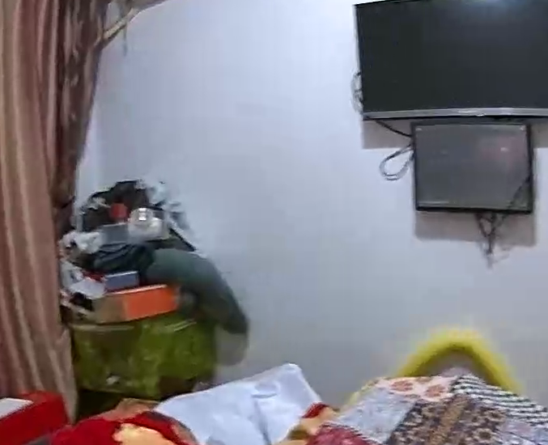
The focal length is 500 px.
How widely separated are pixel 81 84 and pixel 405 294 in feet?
5.95

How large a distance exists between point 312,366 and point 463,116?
1.13 meters

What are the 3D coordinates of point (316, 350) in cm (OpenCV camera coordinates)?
(17.0, 50.9, 193.7)

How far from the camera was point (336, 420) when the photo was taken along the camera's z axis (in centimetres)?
87.2

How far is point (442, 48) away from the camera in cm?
160.1

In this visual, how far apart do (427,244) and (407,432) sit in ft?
3.25

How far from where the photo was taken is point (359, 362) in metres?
1.85

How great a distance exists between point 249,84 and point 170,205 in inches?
24.96

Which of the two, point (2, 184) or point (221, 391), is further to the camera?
point (2, 184)

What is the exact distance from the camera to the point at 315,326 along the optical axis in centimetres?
193.8

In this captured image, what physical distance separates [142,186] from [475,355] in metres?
1.58

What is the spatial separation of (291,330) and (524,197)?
1047 millimetres

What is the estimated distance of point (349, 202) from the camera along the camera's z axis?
6.100ft

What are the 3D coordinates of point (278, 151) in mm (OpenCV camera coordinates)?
(19, -286, 1993)

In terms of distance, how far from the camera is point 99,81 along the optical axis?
247.3 centimetres

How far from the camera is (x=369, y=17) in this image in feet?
5.65

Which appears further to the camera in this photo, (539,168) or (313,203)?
(313,203)

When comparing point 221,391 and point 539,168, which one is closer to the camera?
point 221,391

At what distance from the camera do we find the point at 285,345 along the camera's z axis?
6.570ft

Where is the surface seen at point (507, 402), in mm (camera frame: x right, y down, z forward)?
(479, 344, 881)

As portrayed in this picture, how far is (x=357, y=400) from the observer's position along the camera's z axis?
932 millimetres

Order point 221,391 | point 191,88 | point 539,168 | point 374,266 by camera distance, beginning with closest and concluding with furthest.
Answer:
point 221,391, point 539,168, point 374,266, point 191,88

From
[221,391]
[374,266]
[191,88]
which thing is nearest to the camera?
[221,391]
